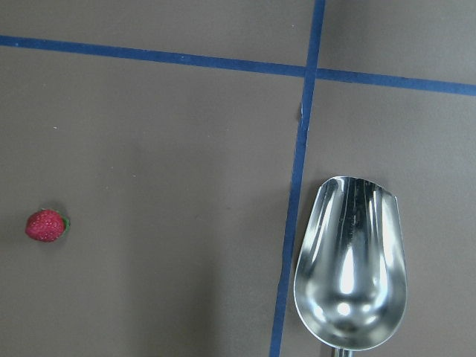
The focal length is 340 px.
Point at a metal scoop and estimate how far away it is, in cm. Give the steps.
Location: (349, 268)
Opposite edges: (297, 266), (405, 266)
Apparent size = 405 - 297 = 108 px
Physical size ≈ 9.7 cm
Depth = focal length · physical size / apparent size = 340 · 9.7 / 108 = 30.5 cm
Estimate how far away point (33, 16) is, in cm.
33.2
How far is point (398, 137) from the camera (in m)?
0.324
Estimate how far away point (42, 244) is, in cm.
34.3
